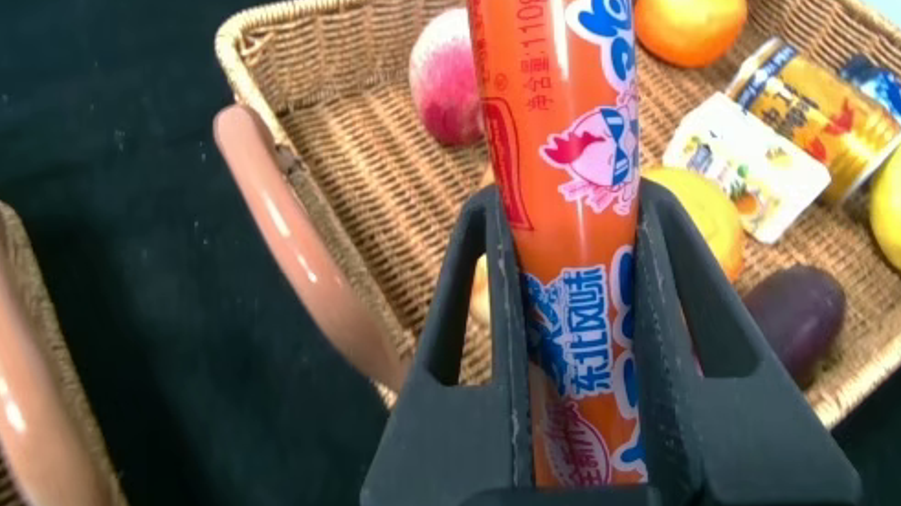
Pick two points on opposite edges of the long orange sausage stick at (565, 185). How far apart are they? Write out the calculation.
Actual span ≈ 2.4 cm
Endpoints: (502, 192), (639, 178)
Span in pixels = sqrt((639 - 502)^2 + (192 - 178)^2) = 138 px
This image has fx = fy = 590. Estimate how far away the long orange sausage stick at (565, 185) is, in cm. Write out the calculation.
Depth = focal length * actual span / span in pixels = 590 * 2.4 / 138 = 10.3 cm
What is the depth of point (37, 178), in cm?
29.5
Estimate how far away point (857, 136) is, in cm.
32.4
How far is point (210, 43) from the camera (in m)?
0.372
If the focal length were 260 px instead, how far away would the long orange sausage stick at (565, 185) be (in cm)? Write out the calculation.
Depth = focal length * actual span / span in pixels = 260 * 2.4 / 138 = 4.5 cm
